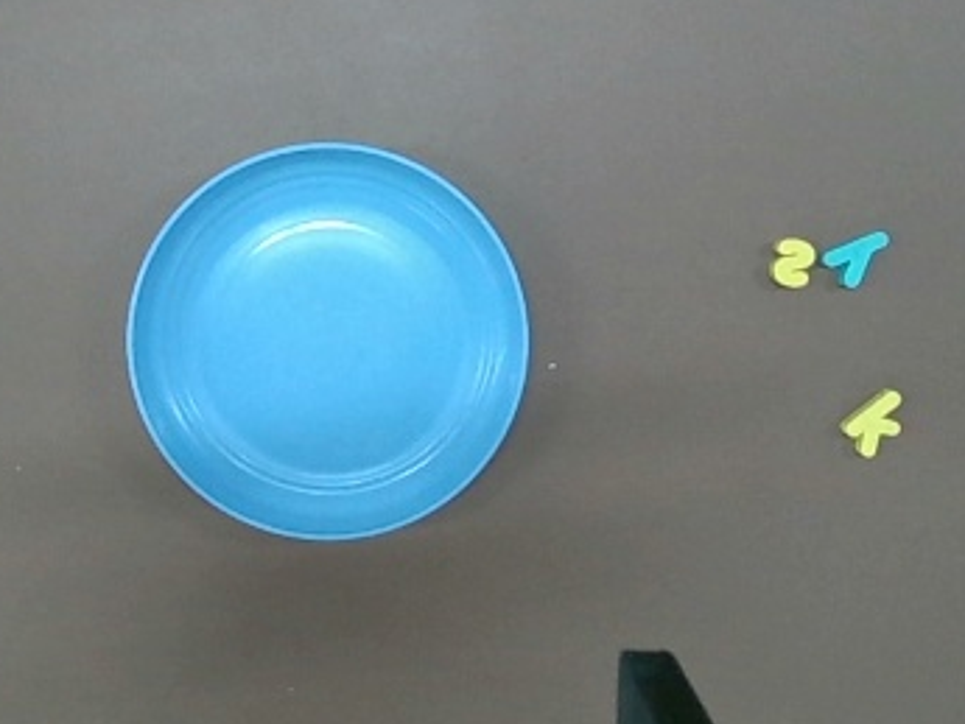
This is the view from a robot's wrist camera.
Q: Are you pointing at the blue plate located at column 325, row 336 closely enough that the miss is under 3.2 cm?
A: Yes.
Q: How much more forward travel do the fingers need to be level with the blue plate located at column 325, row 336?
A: 38.9 cm.
